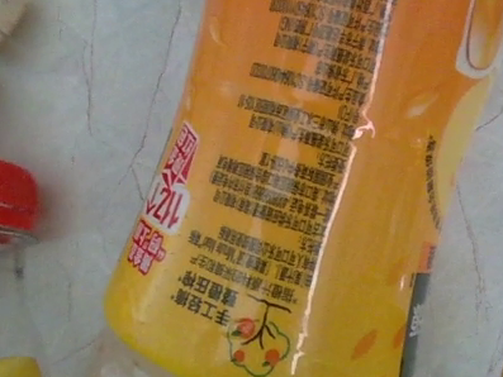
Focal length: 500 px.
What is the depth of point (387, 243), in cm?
7.5
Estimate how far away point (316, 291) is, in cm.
7.3
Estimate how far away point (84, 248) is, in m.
0.139
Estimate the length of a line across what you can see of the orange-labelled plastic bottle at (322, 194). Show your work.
True size ≈ 4.8 cm
Edge pixels: (165, 152), (440, 227)
Apparent size = sqrt((440 - 165)^2 + (227 - 152)^2) = 285 px
